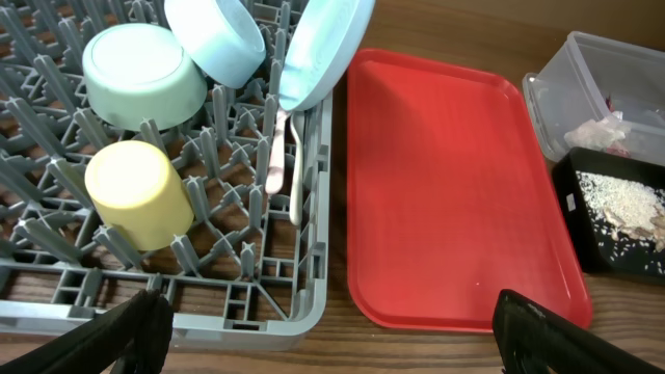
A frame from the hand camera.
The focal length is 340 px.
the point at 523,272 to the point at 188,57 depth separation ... 7.5 centimeters.
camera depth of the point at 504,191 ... 46.8 centimeters.
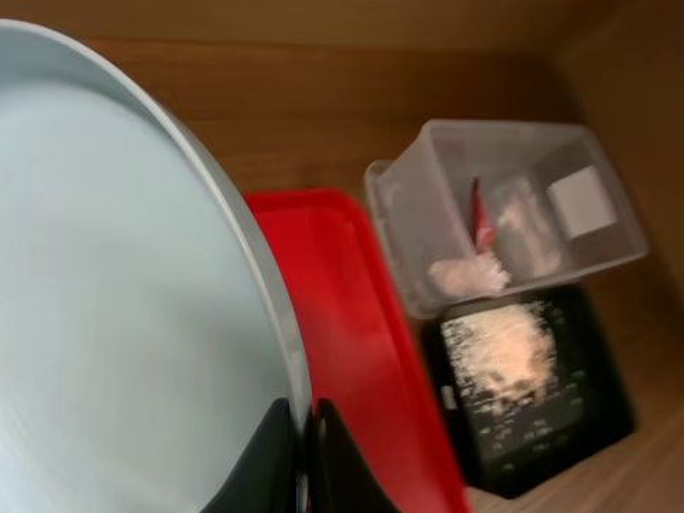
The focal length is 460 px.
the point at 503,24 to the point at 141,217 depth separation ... 59.1 centimeters.
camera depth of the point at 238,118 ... 47.1 centimeters.
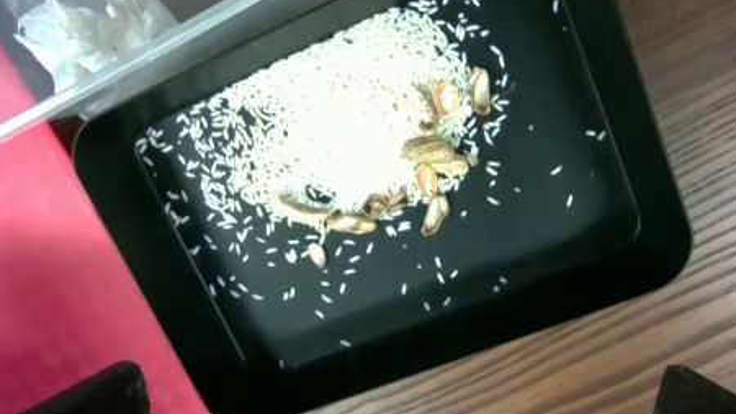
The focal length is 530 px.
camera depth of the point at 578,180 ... 28.0 centimeters.
